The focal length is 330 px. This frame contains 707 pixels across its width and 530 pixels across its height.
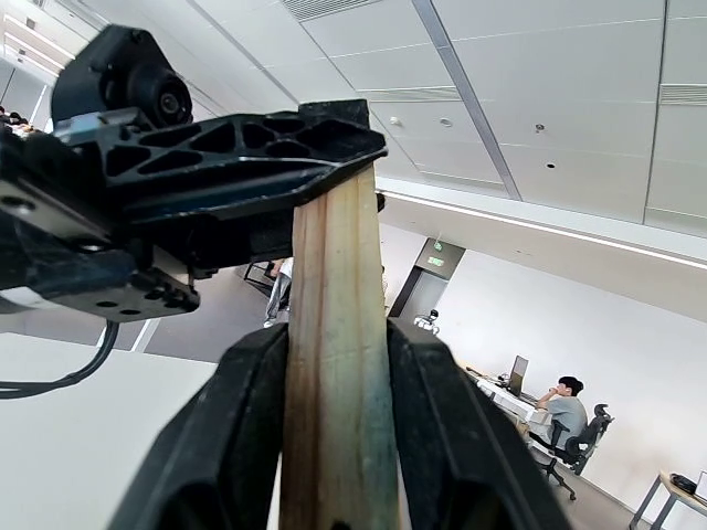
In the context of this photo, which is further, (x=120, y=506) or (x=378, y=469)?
(x=378, y=469)

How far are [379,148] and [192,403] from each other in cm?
9.0

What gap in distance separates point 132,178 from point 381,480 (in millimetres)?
101

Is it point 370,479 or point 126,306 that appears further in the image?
point 126,306

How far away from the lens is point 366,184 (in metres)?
0.104

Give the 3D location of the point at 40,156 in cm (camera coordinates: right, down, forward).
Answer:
(-7.9, -3.6, 8.5)

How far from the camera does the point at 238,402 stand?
0.062 meters

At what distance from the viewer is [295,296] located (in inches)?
3.78

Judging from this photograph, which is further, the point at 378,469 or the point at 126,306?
the point at 126,306

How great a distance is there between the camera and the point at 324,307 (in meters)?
0.094

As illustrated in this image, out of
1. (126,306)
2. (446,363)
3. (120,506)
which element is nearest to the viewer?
(120,506)

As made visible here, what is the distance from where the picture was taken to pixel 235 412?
0.060m

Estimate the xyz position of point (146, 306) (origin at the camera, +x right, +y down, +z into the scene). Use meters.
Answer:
(-0.069, 0.004, 0.116)

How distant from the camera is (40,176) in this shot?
84 mm

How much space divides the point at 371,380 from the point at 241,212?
6.1 cm

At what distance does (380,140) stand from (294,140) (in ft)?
0.092

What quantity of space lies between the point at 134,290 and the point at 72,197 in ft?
0.097

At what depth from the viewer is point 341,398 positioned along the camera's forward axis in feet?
0.272

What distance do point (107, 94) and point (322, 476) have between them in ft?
0.540

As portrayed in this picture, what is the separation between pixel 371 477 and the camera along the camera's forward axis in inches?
2.99

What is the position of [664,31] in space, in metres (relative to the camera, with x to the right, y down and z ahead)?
(1.258, -1.045, 1.285)

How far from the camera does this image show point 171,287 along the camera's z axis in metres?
0.113

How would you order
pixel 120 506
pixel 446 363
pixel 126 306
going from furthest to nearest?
pixel 126 306 > pixel 446 363 > pixel 120 506
